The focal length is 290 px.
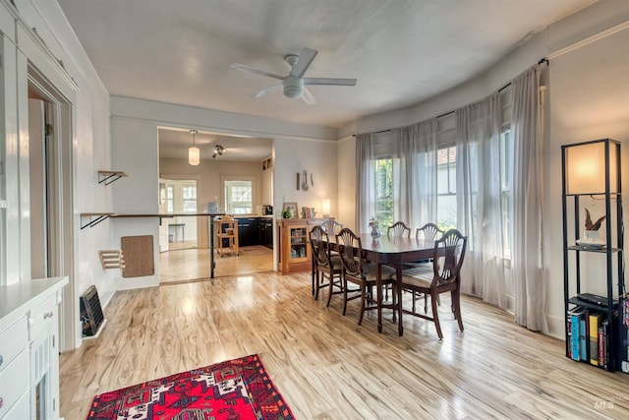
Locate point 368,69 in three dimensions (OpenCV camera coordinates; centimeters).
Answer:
(65, -170, 346)

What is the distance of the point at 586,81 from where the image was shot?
2428 millimetres

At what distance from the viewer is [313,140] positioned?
588 centimetres

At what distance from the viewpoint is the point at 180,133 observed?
5820mm

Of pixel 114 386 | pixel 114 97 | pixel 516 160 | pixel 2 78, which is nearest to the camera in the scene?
pixel 2 78

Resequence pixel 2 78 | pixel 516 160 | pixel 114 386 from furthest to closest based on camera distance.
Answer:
pixel 516 160 > pixel 114 386 > pixel 2 78

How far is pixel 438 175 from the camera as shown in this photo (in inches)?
172

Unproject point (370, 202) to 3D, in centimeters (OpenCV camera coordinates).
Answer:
(104, -15, 534)

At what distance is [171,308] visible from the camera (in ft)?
11.7

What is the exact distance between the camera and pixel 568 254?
2553 mm

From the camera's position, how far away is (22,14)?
5.83 feet

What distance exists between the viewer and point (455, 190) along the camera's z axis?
4164mm

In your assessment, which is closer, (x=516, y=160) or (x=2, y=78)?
(x=2, y=78)

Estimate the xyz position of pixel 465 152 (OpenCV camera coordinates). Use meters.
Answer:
(2.02, -0.76, 3.82)

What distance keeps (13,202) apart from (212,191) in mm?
7616

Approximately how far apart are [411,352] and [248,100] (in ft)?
13.1

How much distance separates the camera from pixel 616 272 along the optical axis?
2275 mm

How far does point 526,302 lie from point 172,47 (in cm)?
443

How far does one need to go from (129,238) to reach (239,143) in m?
3.32

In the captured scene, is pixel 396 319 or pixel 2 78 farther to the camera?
pixel 396 319

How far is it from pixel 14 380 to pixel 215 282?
3.71m

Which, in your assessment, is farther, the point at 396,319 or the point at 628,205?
the point at 396,319

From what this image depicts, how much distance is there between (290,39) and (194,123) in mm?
2683
